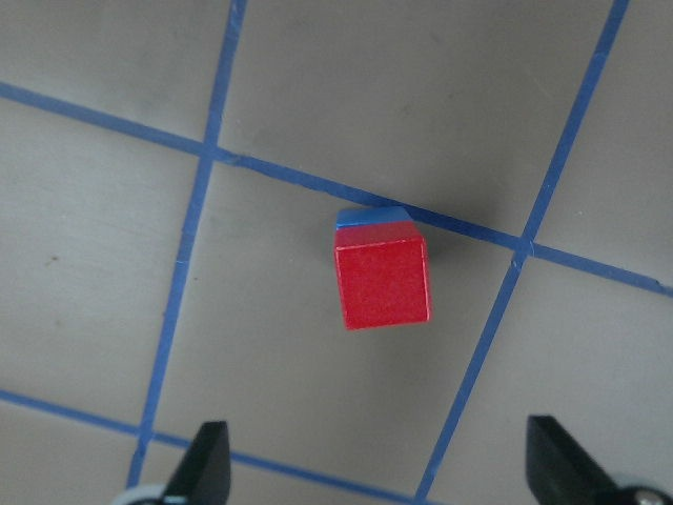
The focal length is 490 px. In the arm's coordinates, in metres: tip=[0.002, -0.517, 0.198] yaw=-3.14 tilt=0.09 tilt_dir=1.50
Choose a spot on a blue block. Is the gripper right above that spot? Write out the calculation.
Blue block: at (380, 215)
Spot straight below the gripper: (363, 321)
Error right in the image ≈ 0.014 m
Error up in the image ≈ 0.051 m
Image right, in the arm's axes = (cos(yaw), sin(yaw)) = (cos(-3.14), sin(-3.14)) = (-1.000, -0.002)
Image up, in the arm's axes = (-sin(yaw), cos(yaw)) = (0.002, -1.000)
Move = error right · image right + error up · image up = 0.014 · (-1.000, -0.002) + 0.051 · (0.002, -1.000) = (-0.014, -0.051) m
New position = tip + move = (0.002, -0.517) + (-0.014, -0.051) = (-0.012, -0.568) m
Length of the move = √((-0.014)² + (-0.051)²) = 0.053 m
Lined up (within 0.02 m)? 0.053 ≥ 0.02, so no
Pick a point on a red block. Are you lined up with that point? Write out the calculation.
Red block: at (380, 258)
Spot straight below the gripper: (363, 321)
Error right in the image ≈ 0.009 m
Error up in the image ≈ 0.036 m
Image right, in the arm's axes = (cos(yaw), sin(yaw)) = (cos(-3.14), sin(-3.14)) = (-1.000, -0.002)
Image up, in the arm's axes = (-sin(yaw), cos(yaw)) = (0.002, -1.000)
Move = error right · image right + error up · image up = 0.009 · (-1.000, -0.002) + 0.036 · (0.002, -1.000) = (-0.009, -0.036) m
New position = tip + move = (0.002, -0.517) + (-0.009, -0.036) = (-0.007, -0.553) m
Length of the move = √((-0.009)² + (-0.036)²) = 0.037 m
Lined up (within 0.02 m)? 0.037 ≥ 0.02, so no
